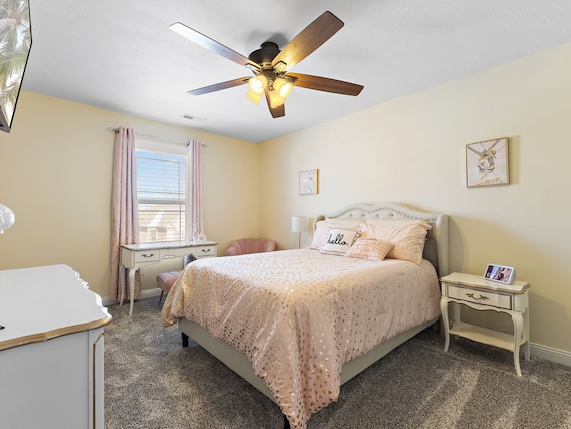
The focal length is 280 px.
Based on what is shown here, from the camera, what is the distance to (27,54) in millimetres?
1323

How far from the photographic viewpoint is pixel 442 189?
2.98 meters

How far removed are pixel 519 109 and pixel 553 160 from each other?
0.53 m

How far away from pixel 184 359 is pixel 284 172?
10.5 ft

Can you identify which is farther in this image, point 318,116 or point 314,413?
point 318,116

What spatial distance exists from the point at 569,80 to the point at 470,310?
6.99 feet

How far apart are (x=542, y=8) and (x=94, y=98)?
13.6 feet

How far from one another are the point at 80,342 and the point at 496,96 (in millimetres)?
3469

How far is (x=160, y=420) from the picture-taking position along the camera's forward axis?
1.59 metres

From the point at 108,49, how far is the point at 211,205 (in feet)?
8.58

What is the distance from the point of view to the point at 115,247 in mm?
3495

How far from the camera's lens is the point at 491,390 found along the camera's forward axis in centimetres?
194

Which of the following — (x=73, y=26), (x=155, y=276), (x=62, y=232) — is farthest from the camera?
(x=155, y=276)

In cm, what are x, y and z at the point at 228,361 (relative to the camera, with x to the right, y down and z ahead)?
(-41, 105, 196)

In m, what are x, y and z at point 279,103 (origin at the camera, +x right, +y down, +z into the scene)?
(-0.05, -0.93, 2.32)

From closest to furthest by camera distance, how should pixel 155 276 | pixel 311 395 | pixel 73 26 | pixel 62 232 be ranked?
pixel 311 395 → pixel 73 26 → pixel 62 232 → pixel 155 276

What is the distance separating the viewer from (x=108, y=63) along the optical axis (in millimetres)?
2430

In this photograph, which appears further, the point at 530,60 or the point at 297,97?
the point at 297,97

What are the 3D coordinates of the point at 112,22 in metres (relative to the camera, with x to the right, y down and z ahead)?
(-1.24, -1.37, 1.92)

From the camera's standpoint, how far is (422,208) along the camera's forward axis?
3112mm

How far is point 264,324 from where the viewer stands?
5.32 ft

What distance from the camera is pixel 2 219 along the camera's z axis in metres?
0.71

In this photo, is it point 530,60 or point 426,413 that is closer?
point 426,413
